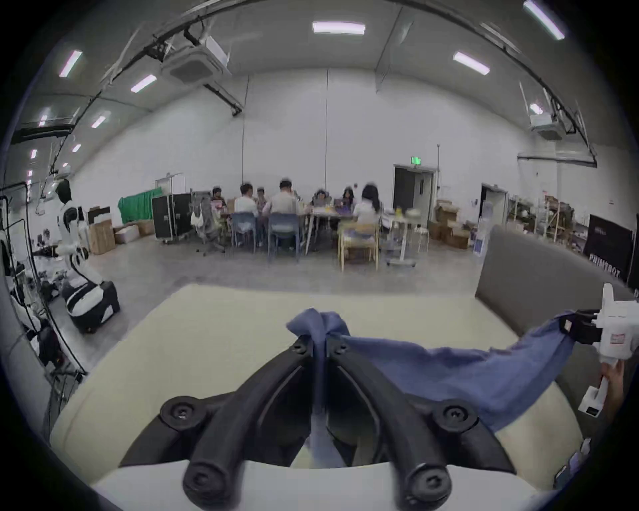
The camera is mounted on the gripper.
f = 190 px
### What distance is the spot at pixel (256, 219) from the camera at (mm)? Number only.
3119

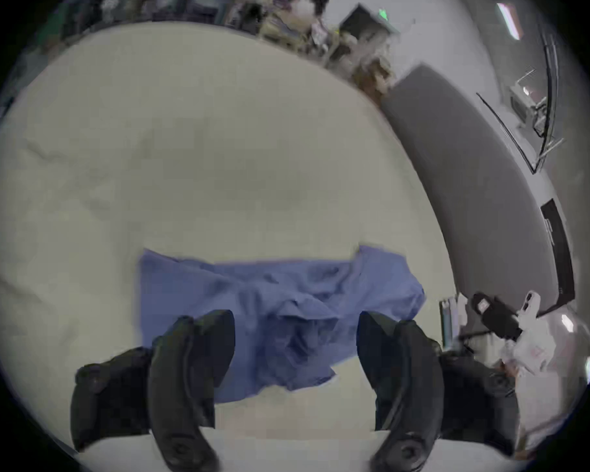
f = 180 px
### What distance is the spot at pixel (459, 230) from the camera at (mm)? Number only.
606

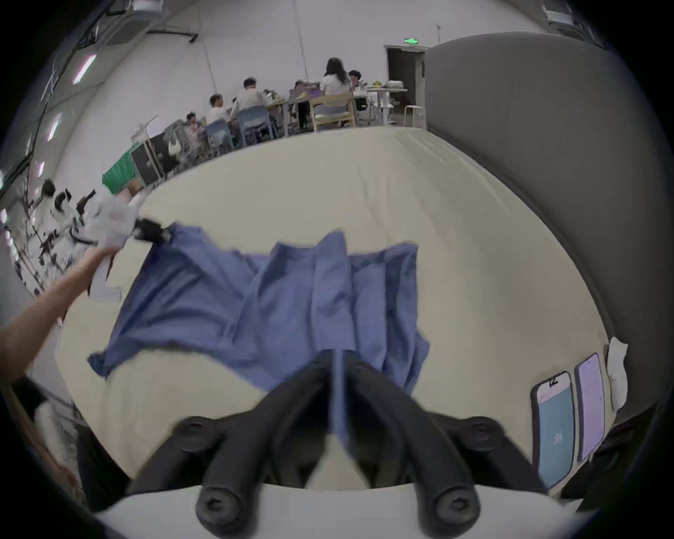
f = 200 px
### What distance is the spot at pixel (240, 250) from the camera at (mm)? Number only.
352

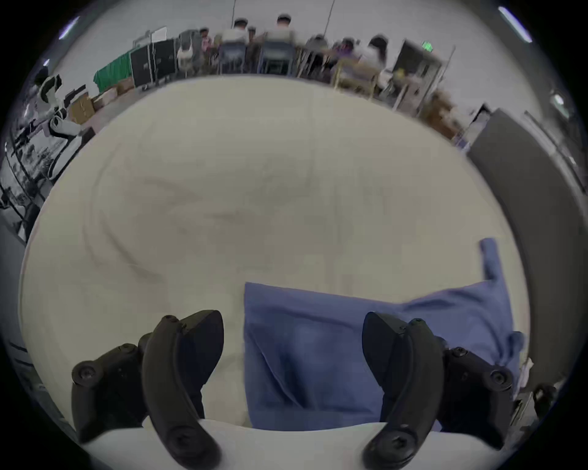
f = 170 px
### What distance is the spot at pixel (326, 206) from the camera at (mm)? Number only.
240

